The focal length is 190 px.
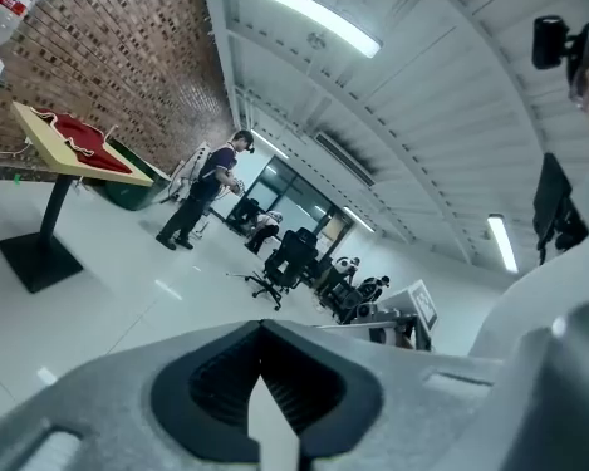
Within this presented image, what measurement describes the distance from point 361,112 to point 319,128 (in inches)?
51.65

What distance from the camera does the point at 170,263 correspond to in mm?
1652

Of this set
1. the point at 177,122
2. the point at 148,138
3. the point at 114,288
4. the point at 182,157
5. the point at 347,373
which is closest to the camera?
the point at 347,373

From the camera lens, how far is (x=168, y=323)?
40.92 inches

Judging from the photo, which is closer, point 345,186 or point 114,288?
point 114,288

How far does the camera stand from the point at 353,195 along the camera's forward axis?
4.749 metres

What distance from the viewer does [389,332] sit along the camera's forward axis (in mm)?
214

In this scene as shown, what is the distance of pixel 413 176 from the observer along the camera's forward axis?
2556 mm

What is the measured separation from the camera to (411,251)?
461.7cm

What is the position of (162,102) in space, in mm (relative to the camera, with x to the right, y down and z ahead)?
(-1627, -1740, 1758)

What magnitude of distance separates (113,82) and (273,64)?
2.296 meters

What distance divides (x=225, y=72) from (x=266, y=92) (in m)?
0.921

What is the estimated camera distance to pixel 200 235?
3.016 metres

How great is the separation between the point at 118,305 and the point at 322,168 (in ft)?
15.260

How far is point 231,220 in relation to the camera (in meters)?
4.366

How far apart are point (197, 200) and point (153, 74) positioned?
5.110 feet

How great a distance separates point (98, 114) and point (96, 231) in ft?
3.817

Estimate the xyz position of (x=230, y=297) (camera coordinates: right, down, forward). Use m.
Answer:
(-0.708, 0.706, 2.009)

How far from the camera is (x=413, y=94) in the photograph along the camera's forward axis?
1653 mm

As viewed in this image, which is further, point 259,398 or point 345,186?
point 345,186

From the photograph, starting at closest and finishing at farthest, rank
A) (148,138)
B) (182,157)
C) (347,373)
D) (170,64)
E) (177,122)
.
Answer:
1. (347,373)
2. (170,64)
3. (148,138)
4. (177,122)
5. (182,157)

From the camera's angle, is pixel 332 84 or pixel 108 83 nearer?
pixel 108 83

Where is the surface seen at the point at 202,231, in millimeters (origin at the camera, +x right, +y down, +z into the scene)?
(-1705, -67, 3277)
